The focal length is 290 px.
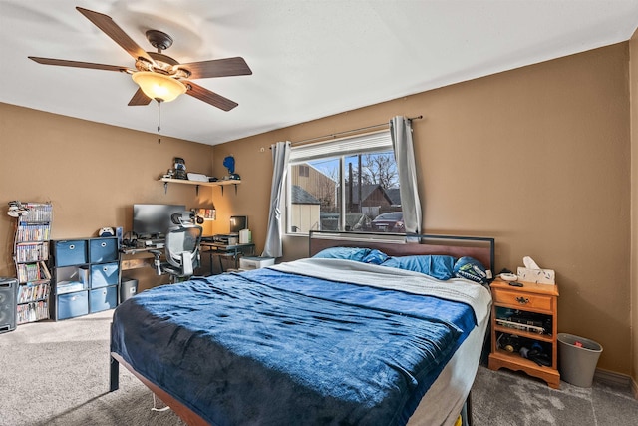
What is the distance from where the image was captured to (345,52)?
7.79ft

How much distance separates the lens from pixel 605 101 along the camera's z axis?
7.43 ft

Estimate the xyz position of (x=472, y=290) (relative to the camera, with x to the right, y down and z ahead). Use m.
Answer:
(1.13, 0.58, 2.18)

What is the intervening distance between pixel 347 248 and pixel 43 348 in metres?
3.13

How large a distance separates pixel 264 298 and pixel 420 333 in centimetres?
109

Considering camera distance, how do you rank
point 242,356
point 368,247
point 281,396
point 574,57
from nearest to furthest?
point 281,396
point 242,356
point 574,57
point 368,247

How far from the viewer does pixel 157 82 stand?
208 centimetres

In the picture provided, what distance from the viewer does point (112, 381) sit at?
6.89 ft

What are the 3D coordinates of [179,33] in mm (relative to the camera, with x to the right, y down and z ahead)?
(-994, -1283, 2104)

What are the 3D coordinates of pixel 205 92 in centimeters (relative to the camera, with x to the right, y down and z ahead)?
(-94, -100, 243)

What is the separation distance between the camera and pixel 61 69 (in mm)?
2592

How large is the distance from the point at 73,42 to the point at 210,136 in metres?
2.72

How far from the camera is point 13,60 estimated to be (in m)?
2.45

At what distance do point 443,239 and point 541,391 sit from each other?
1394mm

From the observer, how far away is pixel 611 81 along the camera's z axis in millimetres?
2252

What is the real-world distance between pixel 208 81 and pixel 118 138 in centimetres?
236

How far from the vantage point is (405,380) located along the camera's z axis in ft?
3.61

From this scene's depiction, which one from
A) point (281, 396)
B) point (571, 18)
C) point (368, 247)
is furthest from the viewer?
point (368, 247)

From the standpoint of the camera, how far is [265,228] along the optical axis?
4.66m

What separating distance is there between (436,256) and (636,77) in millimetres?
1927

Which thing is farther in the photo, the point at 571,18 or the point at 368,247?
the point at 368,247

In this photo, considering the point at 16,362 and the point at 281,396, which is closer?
the point at 281,396

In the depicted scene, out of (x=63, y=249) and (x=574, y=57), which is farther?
(x=63, y=249)
